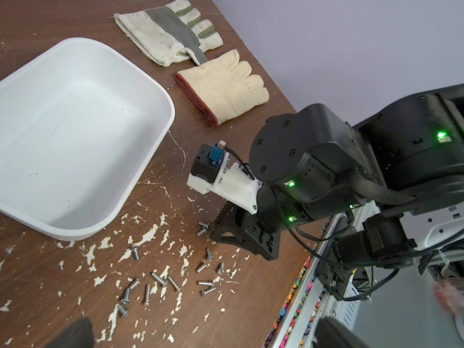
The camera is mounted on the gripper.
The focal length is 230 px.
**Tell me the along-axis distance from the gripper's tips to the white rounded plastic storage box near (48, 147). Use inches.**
approximately 8.8 inches

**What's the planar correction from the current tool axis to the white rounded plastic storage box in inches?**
left 7.6 inches; up 0.4 inches

